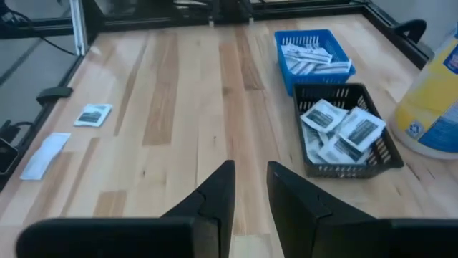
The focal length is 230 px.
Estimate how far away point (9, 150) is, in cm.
33.3
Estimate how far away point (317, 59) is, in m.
0.422
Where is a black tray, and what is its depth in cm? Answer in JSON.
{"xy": [347, 95], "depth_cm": 36.8}
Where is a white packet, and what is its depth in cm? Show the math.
Position in the image: (361, 130)
Edges: (351, 145), (371, 114)
Size in pixels = √((371 − 351)² + (145 − 114)²) = 37 px
Physical size ≈ 5.2 cm
Depth = focal length × physical size / size in pixels = 230 × 5.2 / 37 = 32.3 cm
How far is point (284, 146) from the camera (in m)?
0.349
